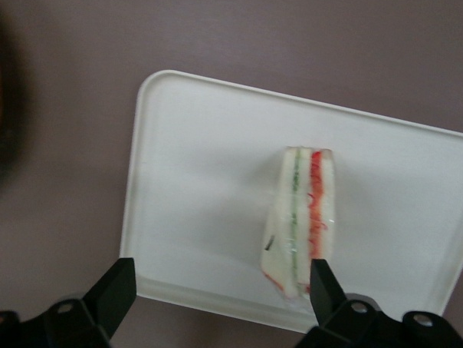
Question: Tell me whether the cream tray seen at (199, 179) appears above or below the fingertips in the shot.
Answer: above

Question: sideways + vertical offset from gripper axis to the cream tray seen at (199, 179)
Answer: 4.0 centimeters to the left / 1.1 centimeters up

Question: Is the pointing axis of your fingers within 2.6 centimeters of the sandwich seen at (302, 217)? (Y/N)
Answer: N

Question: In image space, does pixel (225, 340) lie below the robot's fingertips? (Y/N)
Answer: Y

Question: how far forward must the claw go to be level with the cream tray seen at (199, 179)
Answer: 17.3 centimeters

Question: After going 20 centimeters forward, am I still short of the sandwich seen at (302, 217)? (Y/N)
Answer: N

